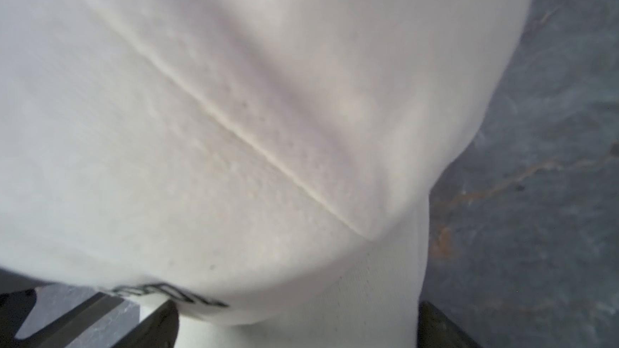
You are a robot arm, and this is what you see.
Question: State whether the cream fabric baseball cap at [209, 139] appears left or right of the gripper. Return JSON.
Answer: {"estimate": "left"}

